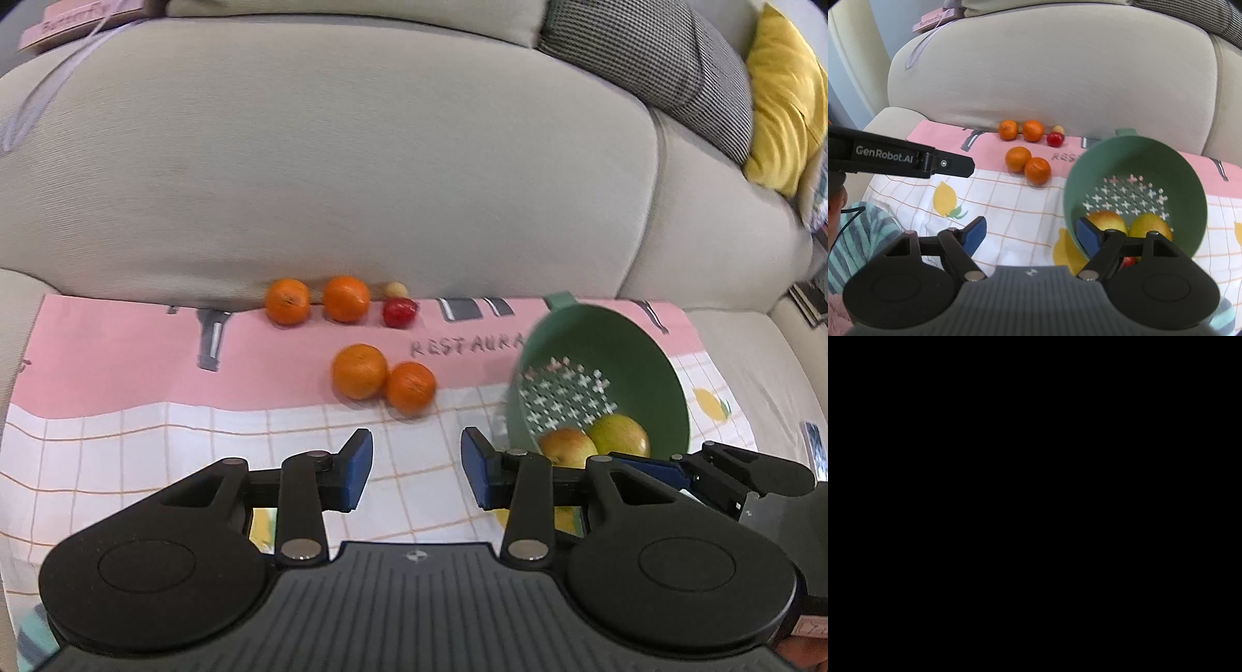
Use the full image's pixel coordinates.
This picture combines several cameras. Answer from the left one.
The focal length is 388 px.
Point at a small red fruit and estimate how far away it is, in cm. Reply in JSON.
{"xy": [399, 311], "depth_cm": 38.7}
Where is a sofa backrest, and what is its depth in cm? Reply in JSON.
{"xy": [337, 170], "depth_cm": 32.6}
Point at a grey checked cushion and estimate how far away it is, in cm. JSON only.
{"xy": [663, 67], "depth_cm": 33.8}
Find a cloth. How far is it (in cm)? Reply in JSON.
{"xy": [156, 444], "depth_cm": 23.9}
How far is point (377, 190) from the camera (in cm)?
34.7
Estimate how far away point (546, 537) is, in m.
0.062
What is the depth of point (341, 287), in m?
0.371
